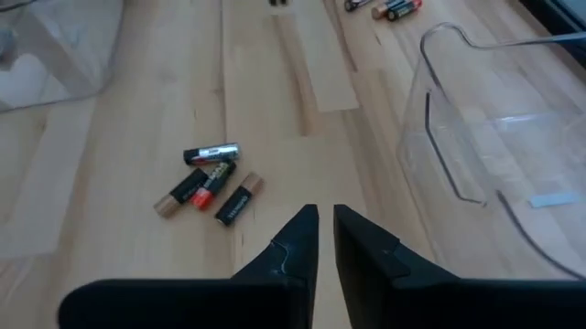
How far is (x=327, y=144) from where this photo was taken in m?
0.275

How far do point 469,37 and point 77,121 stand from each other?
0.444 meters

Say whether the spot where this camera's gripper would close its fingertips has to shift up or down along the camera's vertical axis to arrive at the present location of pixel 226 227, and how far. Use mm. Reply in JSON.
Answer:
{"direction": "down", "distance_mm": 30}

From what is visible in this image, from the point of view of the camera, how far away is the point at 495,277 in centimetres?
20.9

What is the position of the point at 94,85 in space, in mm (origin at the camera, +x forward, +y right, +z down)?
(329, -223, -91)

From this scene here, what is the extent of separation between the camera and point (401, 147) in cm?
27.0

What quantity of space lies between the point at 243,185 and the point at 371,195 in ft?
0.348

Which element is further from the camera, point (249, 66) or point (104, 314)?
point (249, 66)

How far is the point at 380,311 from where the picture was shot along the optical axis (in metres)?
0.063

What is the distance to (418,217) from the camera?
235 mm

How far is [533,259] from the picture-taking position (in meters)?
0.214

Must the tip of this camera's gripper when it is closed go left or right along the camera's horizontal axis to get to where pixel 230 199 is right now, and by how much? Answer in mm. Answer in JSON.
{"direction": "left", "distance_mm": 62}

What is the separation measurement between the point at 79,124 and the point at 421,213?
0.336m

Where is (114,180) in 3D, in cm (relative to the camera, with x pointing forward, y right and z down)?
(26.4, -16.0, 1.2)

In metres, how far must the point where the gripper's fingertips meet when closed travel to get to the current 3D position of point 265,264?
0.049

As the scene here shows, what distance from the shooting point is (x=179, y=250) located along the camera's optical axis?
228 mm

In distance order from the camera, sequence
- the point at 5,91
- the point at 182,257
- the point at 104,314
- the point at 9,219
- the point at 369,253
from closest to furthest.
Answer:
1. the point at 104,314
2. the point at 369,253
3. the point at 182,257
4. the point at 9,219
5. the point at 5,91

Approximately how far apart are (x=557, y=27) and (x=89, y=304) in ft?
1.583

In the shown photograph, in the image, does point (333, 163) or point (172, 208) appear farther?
point (333, 163)

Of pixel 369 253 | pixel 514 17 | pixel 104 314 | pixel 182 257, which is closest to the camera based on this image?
pixel 104 314

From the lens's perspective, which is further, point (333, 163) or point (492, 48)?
point (492, 48)

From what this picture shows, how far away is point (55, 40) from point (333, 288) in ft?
1.322

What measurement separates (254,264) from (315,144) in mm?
217

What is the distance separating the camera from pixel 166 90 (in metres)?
0.320

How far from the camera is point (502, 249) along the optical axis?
219 mm

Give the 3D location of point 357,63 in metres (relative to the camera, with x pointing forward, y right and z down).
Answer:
(0.331, 0.070, -0.115)

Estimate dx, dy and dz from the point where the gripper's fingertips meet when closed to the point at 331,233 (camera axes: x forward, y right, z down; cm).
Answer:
(12.2, 1.8, 3.3)
